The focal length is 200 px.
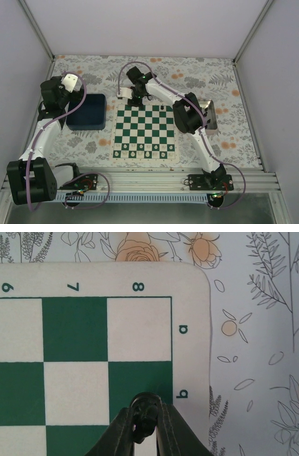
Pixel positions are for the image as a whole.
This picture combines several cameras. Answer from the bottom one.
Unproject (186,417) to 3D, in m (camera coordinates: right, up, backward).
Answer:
(0.022, -0.043, -0.118)

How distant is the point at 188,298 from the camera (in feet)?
0.382

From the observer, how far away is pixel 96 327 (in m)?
0.114

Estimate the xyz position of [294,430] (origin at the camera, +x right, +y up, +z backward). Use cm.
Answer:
(8.8, -5.2, -12.2)

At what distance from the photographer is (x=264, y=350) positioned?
12.0cm

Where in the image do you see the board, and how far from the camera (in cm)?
[71, 327], 11.4 cm

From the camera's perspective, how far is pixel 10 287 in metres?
0.112

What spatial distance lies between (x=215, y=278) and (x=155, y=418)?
0.085 m

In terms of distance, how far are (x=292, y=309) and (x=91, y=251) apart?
0.403 feet

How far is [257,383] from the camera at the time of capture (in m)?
0.120

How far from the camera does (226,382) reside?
119mm

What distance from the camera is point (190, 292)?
0.383 feet

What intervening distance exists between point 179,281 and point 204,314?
0.024 meters

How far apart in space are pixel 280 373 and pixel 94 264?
0.127m

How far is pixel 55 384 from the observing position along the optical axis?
0.114 m
